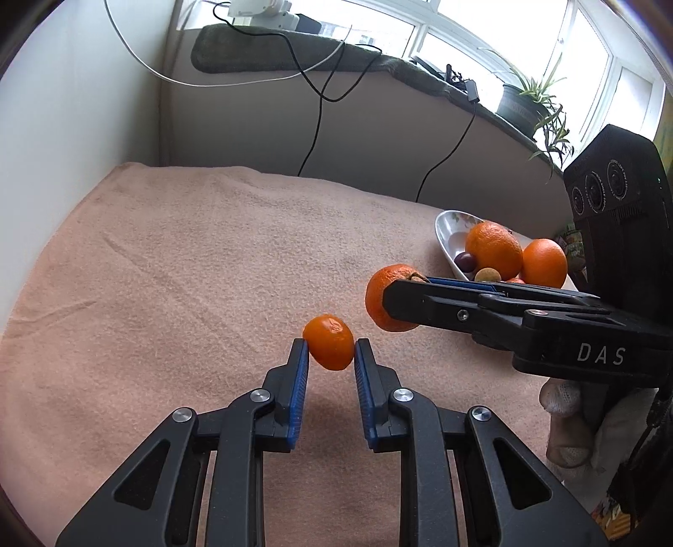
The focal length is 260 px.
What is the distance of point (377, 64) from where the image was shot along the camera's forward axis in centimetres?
29.4

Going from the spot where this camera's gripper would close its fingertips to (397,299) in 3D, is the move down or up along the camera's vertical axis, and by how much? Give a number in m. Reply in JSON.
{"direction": "up", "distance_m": 0.026}

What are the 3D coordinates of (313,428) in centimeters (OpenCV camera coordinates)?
(-1.0, 8.0, 12.2)

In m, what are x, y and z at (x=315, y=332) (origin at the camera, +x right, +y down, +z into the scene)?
(-0.008, 0.024, 0.118)

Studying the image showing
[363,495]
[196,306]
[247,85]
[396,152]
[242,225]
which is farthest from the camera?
[396,152]

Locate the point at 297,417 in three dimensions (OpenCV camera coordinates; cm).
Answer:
(-1.1, 4.5, 7.6)

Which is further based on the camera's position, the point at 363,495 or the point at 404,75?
the point at 404,75

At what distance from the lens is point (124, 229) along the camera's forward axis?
0.555 ft

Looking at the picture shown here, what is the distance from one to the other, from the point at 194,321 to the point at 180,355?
0.025m

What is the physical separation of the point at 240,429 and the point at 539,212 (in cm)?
88.7

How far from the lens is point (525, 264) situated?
0.748 ft

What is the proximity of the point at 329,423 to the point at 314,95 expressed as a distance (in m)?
0.419

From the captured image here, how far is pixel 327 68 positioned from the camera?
296 millimetres

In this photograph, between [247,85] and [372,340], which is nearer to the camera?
[372,340]

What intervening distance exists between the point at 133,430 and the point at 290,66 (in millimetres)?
445

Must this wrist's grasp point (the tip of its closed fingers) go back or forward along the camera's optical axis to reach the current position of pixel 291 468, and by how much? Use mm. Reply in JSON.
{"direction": "back", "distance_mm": 26}

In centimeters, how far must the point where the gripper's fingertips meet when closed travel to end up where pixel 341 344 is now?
1.8

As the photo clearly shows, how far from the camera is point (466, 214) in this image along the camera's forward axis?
0.297 meters

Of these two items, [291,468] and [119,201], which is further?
[119,201]

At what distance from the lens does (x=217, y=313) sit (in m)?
0.152

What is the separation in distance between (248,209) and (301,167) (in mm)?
226

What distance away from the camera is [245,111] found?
13.03 inches

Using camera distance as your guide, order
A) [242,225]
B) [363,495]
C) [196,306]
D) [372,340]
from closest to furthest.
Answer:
[363,495]
[196,306]
[372,340]
[242,225]

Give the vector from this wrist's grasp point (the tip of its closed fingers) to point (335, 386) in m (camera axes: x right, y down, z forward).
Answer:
(0.002, 0.028, 0.014)

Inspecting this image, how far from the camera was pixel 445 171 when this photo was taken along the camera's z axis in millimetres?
457

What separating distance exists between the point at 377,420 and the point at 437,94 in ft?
1.598

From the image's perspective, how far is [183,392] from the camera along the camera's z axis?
11.4 cm
